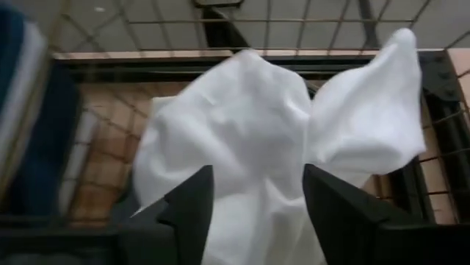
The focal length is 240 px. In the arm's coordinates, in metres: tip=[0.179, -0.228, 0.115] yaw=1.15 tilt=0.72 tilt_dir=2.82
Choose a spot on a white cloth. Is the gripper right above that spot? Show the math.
White cloth: at (272, 140)
Going straight down, the gripper lands at: (261, 186)
Offset right in the picture ≈ 0.007 m
Offset up in the picture ≈ 0.025 m
Picture right, in the arm's axes = (cos(yaw), sin(yaw)) = (cos(1.15), sin(1.15)) = (0.408, 0.913)
Picture up, in the arm's axes = (-sin(yaw), cos(yaw)) = (-0.913, 0.408)
Move = offset right × picture right + offset up × picture up = 0.007 × (0.408, 0.913) + 0.025 × (-0.913, 0.408) = (-0.020, 0.017) m
Target = tip + move = (0.179, -0.228) + (-0.020, 0.017) = (0.159, -0.211) m
Distance to move = √((-0.020)² + 0.017²) = 0.026 m
Lined up (within 0.02 m)? 0.026 ≥ 0.02, so no
